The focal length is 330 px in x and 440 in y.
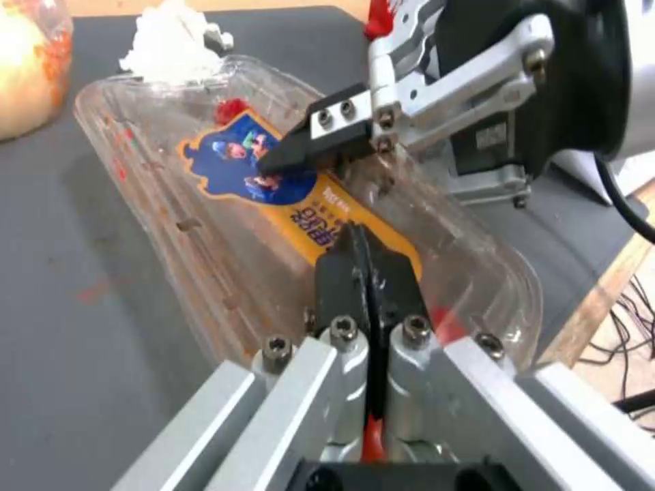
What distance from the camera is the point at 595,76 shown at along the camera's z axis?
109 millimetres

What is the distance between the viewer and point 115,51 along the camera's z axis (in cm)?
26.4

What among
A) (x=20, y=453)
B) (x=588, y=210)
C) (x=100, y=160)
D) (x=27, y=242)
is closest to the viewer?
(x=20, y=453)

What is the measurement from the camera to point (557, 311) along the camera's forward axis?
171 millimetres

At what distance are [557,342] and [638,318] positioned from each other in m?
1.48

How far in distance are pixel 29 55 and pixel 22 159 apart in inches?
1.72

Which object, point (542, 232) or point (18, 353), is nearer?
point (18, 353)

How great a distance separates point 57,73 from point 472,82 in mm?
232

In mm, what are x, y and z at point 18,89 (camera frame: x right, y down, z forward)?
(-160, -61, 171)

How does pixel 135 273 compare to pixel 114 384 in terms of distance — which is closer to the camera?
pixel 114 384

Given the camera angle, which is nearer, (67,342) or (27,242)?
(67,342)

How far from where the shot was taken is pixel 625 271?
205 mm

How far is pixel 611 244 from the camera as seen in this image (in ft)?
0.70

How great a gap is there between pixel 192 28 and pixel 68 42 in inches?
3.15

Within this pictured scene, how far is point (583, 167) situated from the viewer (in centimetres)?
24.3

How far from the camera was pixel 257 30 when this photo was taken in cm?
34.4

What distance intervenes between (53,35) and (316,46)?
0.723ft

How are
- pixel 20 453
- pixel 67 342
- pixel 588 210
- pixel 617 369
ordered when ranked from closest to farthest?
pixel 20 453 < pixel 67 342 < pixel 588 210 < pixel 617 369

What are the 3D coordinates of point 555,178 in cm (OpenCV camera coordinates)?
(17.7, -4.0, 25.4)

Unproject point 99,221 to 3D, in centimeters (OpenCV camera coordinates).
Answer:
(-10.8, -0.9, 15.7)

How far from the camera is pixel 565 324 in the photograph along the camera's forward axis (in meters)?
0.17

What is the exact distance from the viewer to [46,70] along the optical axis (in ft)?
0.62

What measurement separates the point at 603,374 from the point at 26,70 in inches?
55.67
